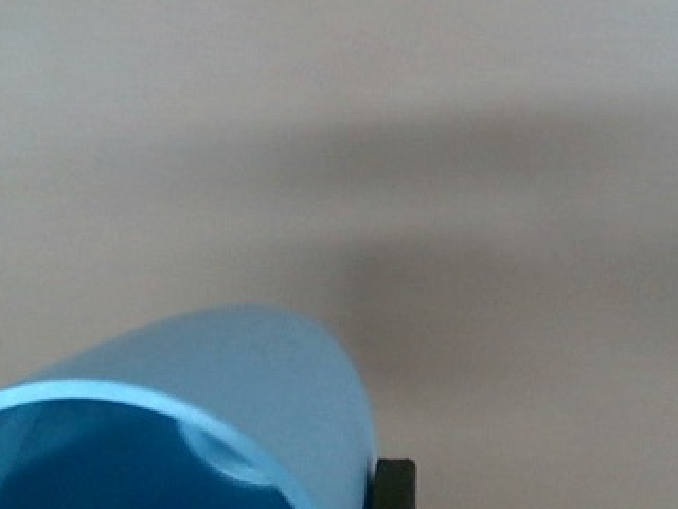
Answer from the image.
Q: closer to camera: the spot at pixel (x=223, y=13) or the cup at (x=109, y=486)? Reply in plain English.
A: Of the spot at pixel (x=223, y=13) and the cup at (x=109, y=486), the one in front from the camera's view is the cup at (x=109, y=486).
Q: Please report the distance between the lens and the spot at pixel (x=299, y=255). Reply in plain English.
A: Seen from the camera, the spot at pixel (x=299, y=255) lies at a depth of 38.3 cm.
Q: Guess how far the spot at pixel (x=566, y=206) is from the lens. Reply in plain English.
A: The scene depth at the spot at pixel (x=566, y=206) is 33.4 cm.
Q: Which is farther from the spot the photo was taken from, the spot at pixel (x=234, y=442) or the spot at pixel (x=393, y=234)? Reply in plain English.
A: Of the spot at pixel (x=234, y=442) and the spot at pixel (x=393, y=234), the more distant from the viewpoint is the spot at pixel (x=393, y=234).
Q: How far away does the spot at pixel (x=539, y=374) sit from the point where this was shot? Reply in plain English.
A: The camera's distance to the spot at pixel (x=539, y=374) comes out to 35.4 cm.
